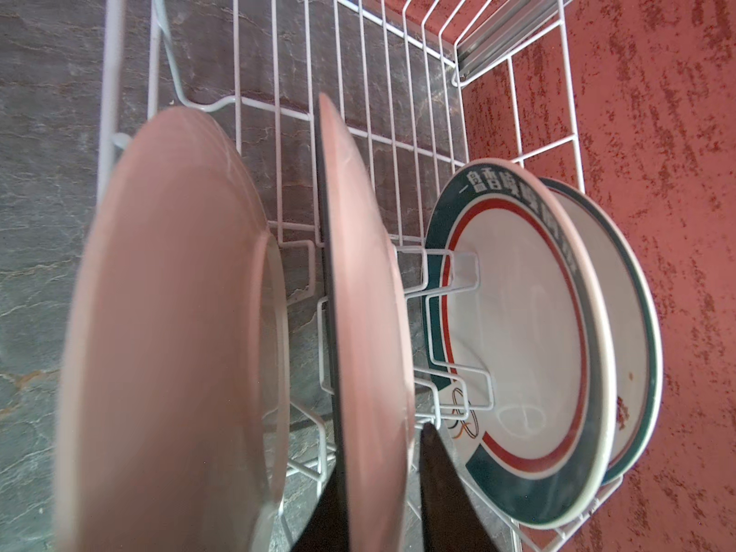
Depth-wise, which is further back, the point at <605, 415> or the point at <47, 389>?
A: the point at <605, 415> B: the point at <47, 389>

B

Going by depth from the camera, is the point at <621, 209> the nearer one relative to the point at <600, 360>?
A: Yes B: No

B

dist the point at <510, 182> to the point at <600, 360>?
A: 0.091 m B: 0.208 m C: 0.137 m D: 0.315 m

A

